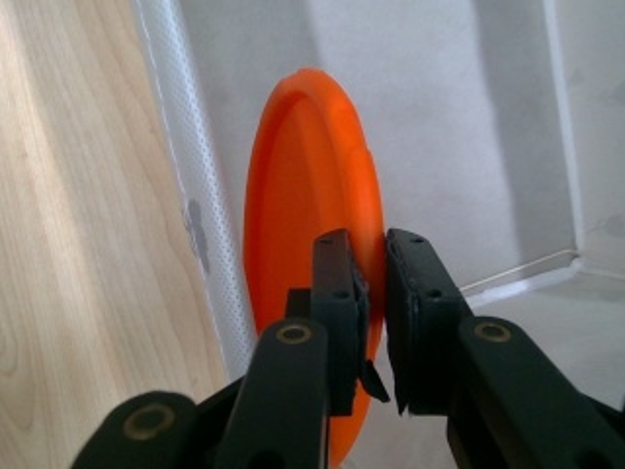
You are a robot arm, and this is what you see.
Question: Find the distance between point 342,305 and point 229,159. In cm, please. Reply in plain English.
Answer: Measured point to point, point 342,305 and point 229,159 are 21.9 cm apart.

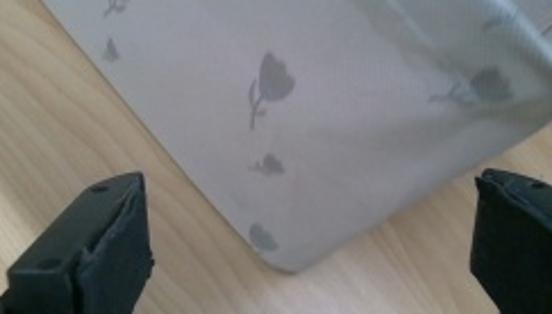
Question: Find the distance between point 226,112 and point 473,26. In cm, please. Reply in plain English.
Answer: Measured point to point, point 226,112 and point 473,26 are 11.8 cm apart.

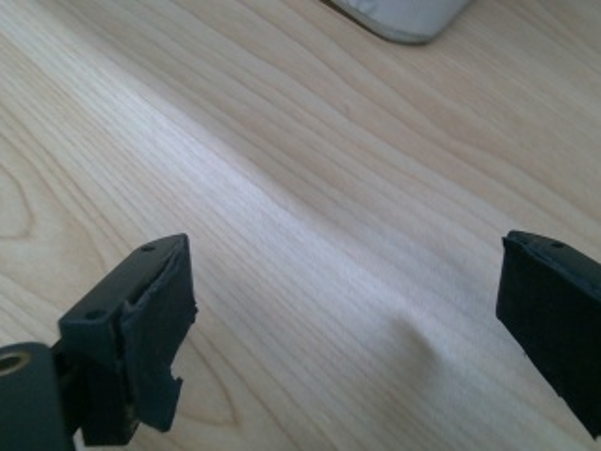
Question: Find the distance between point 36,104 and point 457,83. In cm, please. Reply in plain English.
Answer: Measured point to point, point 36,104 and point 457,83 are 15.5 cm apart.

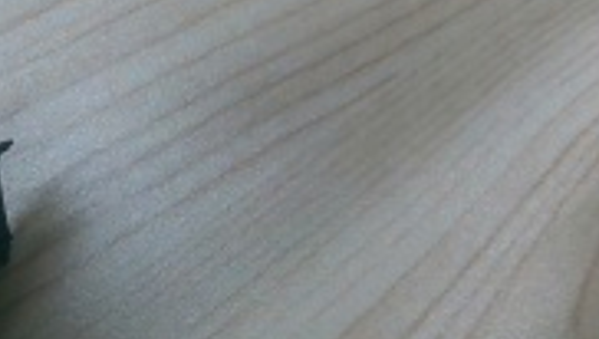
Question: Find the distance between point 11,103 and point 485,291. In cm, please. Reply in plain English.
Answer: Measured point to point, point 11,103 and point 485,291 are 7.2 cm apart.

